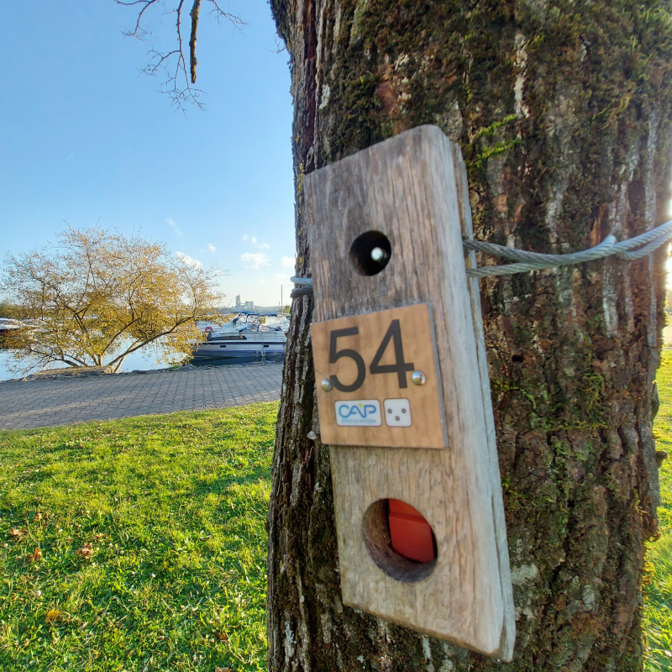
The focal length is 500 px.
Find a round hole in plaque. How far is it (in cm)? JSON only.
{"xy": [399, 540], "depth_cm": 29.4}
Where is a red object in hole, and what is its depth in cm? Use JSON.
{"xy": [410, 532], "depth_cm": 29.0}
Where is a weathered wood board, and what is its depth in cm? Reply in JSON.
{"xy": [417, 475], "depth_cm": 26.1}
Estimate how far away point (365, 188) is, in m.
0.275
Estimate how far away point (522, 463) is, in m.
0.307
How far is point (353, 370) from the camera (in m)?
0.274
